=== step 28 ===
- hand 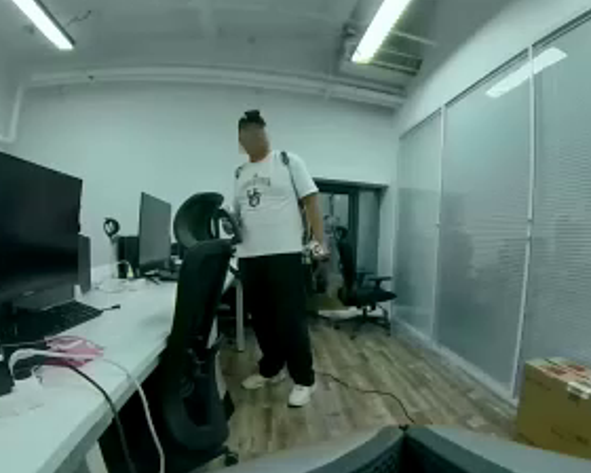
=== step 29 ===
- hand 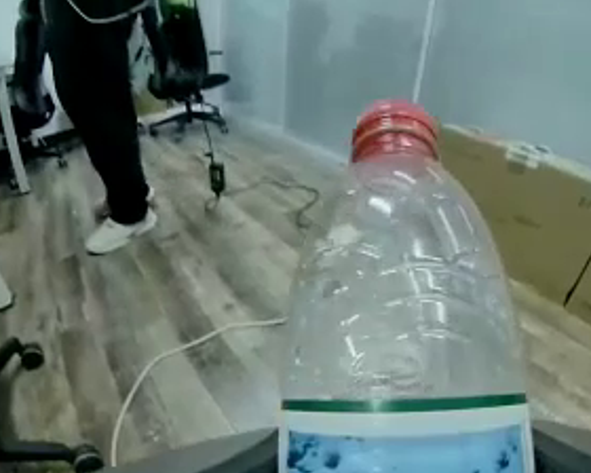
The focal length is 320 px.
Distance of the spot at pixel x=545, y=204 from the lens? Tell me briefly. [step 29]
I'd say 3 ft.
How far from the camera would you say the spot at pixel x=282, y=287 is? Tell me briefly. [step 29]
About 3 ft.
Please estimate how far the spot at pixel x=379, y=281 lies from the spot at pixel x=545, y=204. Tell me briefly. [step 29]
I'd say 4 ft.
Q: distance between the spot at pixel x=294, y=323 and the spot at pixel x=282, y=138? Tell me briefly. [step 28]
Somewhere around 8 ft.
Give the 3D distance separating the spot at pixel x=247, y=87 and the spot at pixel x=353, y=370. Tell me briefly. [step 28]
Roughly 11 ft.
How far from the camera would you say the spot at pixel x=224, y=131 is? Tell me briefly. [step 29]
That's 9 ft.
